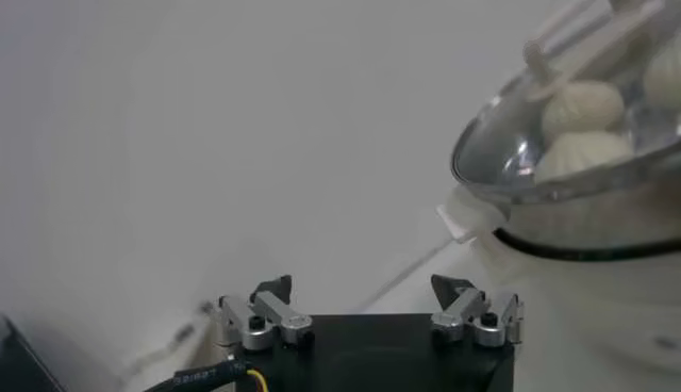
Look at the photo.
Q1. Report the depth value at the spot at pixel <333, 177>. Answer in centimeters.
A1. Roughly 63.2 cm

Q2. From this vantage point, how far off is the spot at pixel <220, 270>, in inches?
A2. Roughly 26.4 in

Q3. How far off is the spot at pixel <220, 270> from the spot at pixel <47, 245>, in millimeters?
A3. Roughly 322 mm

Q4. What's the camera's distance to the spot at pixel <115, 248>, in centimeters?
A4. Roughly 65.2 cm

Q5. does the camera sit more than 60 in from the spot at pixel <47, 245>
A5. No

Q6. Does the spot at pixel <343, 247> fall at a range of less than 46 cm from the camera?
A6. No

